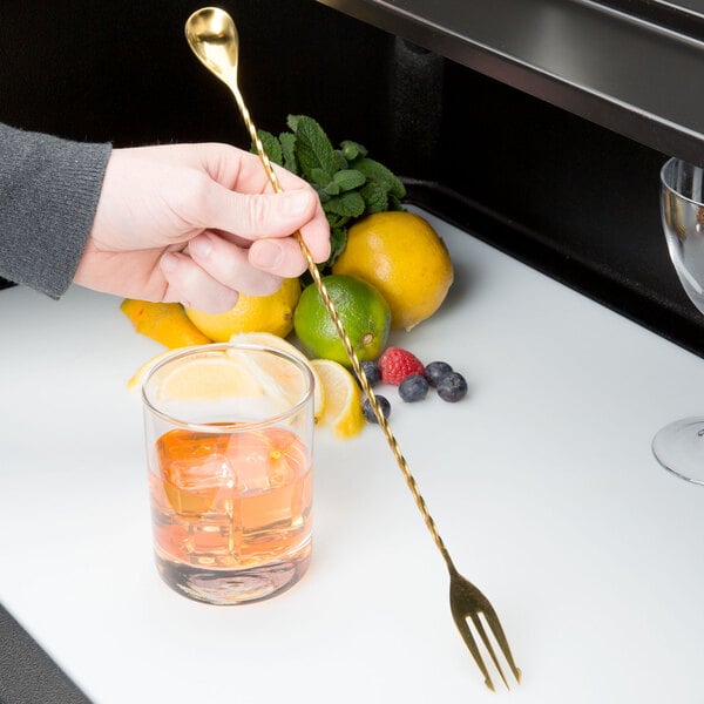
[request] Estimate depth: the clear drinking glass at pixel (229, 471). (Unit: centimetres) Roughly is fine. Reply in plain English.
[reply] Seen from the camera, the clear drinking glass at pixel (229, 471) lies at a depth of 84 centimeters.
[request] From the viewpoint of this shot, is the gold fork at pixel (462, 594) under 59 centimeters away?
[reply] Nope.
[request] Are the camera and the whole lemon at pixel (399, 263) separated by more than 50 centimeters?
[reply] Yep.
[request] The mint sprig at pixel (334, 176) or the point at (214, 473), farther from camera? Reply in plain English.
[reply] Ranking the mint sprig at pixel (334, 176) and the point at (214, 473) by depth, the farther comes out as the mint sprig at pixel (334, 176).
